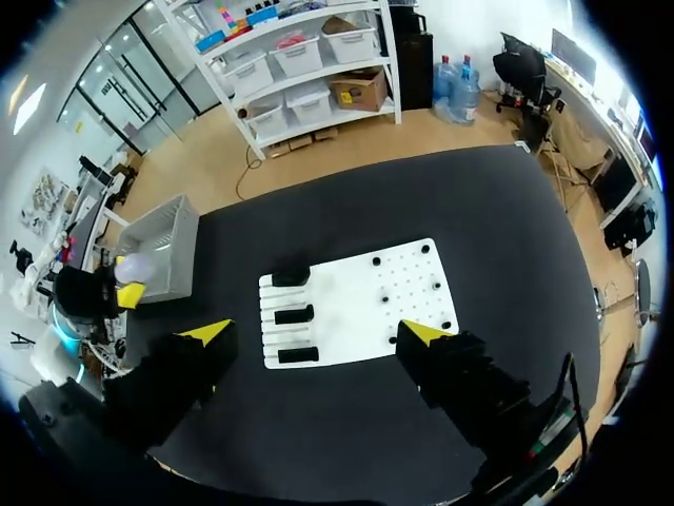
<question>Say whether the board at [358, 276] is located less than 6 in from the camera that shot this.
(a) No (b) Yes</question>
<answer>a</answer>
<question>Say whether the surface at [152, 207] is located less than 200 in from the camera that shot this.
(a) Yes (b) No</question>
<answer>a</answer>
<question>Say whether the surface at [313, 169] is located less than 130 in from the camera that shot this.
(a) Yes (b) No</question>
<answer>a</answer>
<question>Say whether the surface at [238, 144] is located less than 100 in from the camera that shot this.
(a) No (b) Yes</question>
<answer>b</answer>
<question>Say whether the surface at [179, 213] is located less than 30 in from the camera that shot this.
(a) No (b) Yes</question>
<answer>b</answer>
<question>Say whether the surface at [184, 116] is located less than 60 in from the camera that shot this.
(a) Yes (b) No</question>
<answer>b</answer>
